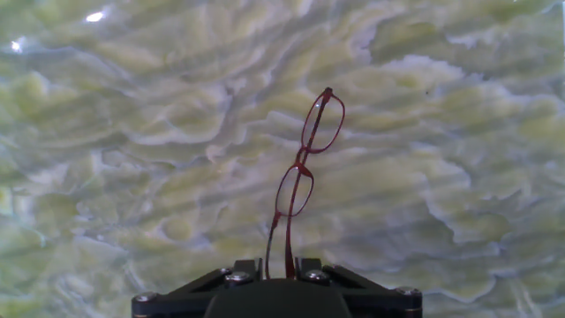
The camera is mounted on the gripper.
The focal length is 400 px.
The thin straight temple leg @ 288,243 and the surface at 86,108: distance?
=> ~21.2 centimetres
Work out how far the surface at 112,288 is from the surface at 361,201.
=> ~28.1 centimetres
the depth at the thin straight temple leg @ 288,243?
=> ~38.1 centimetres
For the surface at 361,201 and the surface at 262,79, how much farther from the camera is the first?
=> ~4.9 centimetres
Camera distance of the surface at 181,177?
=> ~35.4 centimetres
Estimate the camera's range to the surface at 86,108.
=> ~32.6 centimetres
